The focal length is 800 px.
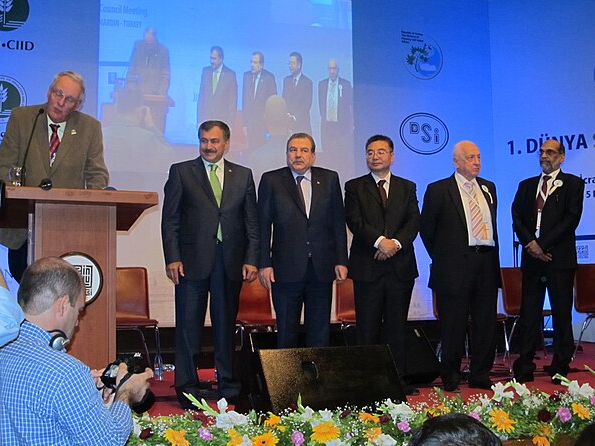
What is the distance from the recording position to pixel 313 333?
4.70 metres

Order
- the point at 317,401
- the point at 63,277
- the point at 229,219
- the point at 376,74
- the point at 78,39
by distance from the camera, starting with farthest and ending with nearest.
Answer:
1. the point at 376,74
2. the point at 78,39
3. the point at 229,219
4. the point at 317,401
5. the point at 63,277

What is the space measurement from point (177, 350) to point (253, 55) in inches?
147

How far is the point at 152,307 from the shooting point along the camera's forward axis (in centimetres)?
710

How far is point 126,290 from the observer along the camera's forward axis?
20.4 ft

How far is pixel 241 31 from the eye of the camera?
7.38m

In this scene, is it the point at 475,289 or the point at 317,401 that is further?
the point at 475,289

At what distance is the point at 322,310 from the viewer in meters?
4.75

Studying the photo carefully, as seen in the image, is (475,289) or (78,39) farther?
(78,39)

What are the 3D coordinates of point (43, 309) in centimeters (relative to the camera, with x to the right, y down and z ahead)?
(-68, 23, 214)

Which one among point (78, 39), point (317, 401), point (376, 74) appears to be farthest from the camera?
point (376, 74)

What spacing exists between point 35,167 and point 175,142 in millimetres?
3367

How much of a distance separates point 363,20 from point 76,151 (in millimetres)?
4880

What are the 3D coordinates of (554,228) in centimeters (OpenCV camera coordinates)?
(180, 4, 557)

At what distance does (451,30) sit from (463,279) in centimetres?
423

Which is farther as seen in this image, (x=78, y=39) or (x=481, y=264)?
(x=78, y=39)

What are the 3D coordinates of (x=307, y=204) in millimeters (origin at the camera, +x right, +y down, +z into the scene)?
(61, -112, 4843)

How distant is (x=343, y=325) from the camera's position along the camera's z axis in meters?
6.75

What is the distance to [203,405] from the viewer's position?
7.90ft

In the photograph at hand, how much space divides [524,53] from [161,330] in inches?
194

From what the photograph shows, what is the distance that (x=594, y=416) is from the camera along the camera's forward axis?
2836mm

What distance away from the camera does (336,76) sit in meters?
7.78

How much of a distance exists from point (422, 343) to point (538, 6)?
511cm
